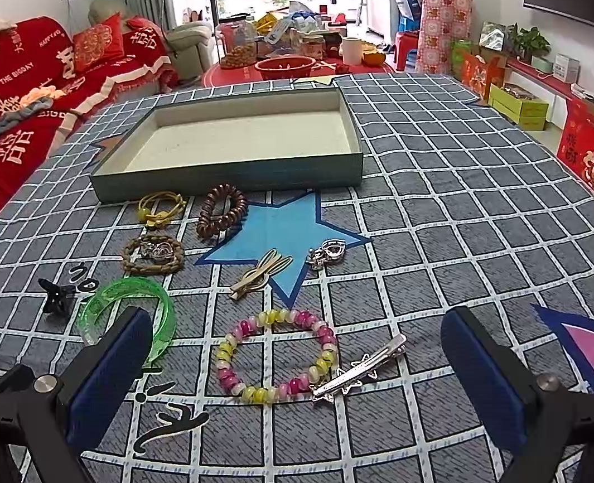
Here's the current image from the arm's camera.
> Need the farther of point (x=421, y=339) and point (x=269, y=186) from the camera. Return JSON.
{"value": "point (x=269, y=186)"}
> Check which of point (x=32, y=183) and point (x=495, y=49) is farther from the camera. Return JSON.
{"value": "point (x=495, y=49)"}
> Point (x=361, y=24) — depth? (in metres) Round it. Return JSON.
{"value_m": 4.17}
